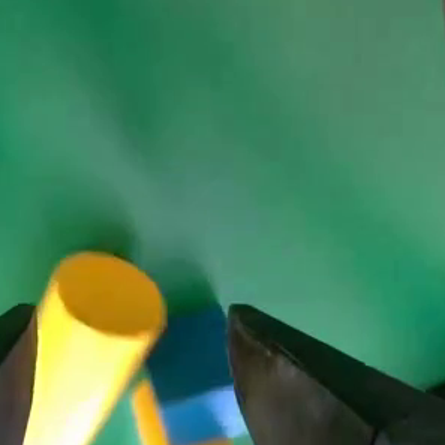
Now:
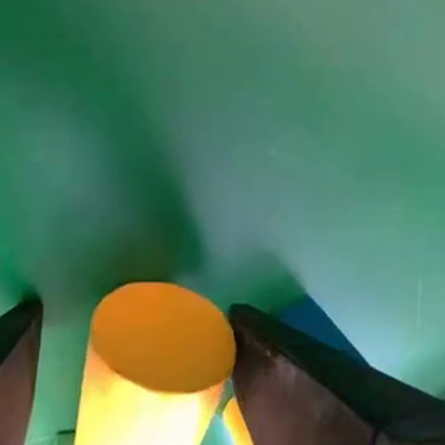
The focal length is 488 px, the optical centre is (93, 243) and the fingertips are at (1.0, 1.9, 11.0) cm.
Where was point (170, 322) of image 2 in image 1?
[115, 284]
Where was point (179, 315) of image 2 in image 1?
[122, 279]
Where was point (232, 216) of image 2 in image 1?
[165, 220]
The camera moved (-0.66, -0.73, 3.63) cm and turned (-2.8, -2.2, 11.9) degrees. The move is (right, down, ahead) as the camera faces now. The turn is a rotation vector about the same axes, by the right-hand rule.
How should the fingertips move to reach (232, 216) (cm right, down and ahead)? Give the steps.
Match in image 1: (165, 220)
Lens distortion: small
Corrected for the turn = (165, 220) rotated by (2.8, 2.2, -11.9) degrees = (176, 179)
Disparity in x = 176 - 232 = -56 px
Pixels from centre = 176 - 93 = 83 px
Depth = (focal length × move right - pixels from centre × move ahead) / disparity = (488 × (-0.66) - 83 × 3.63) / (-56) = (-322.08 - 301.29) / (-56) = -623.37 / (-56) = 11.1 cm
Right of the camera = (x - centre x) × depth / focal length = (232 - 93) × 11.1 / 488 = 3.2 cm
Down from the camera = (y - centre y) × depth / focal length = (216 - 243) × 11.1 / 488 = -0.6 cm
From the fingertips = (right, down, depth) - fingertips = (3.2, -0.6, 11.1) - (1.0, 1.9, 11.0) = (2.2, -2.5, 0.1) cm
Between the fingers? no
